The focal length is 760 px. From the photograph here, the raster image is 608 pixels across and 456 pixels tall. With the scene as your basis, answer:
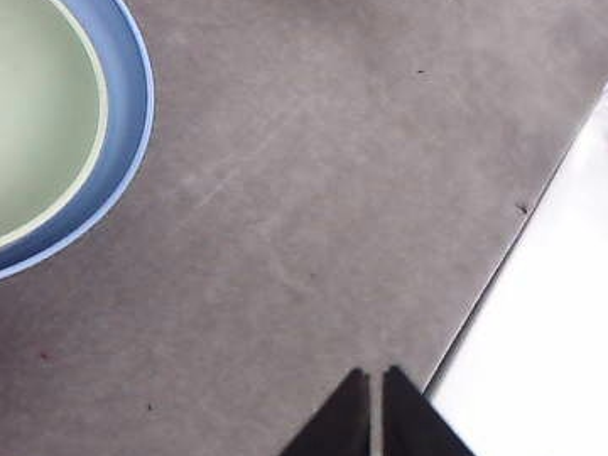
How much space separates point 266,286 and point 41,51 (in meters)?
0.149

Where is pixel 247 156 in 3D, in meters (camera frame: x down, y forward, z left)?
(-0.037, 0.400, 0.029)

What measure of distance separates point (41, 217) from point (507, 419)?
24.8 cm

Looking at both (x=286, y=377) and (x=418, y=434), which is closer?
(x=418, y=434)

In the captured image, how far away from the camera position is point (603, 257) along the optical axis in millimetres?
467

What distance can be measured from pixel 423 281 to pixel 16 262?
202 mm

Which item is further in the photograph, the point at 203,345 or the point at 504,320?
the point at 504,320

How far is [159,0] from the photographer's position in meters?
0.416

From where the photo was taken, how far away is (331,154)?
0.421 m

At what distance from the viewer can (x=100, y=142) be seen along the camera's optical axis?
33.9 centimetres

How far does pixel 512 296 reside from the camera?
430 mm

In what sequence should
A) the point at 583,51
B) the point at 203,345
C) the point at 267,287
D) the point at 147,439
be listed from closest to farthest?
the point at 147,439, the point at 203,345, the point at 267,287, the point at 583,51

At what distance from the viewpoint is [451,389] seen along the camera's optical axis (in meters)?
0.392

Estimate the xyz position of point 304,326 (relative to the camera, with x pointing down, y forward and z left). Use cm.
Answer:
(4.8, 37.4, -0.1)

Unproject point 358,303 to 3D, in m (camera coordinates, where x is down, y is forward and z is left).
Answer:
(0.038, 0.391, -0.028)

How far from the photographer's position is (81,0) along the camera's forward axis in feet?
1.238

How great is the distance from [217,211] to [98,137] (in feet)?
0.225

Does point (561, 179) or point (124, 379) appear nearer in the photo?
point (124, 379)

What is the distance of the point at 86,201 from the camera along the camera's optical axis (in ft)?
1.098

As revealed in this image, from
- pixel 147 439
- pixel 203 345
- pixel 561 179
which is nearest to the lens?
pixel 147 439

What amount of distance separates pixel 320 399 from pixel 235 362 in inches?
1.73

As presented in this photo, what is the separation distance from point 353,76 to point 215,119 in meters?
0.094

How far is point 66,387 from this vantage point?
1.066 feet
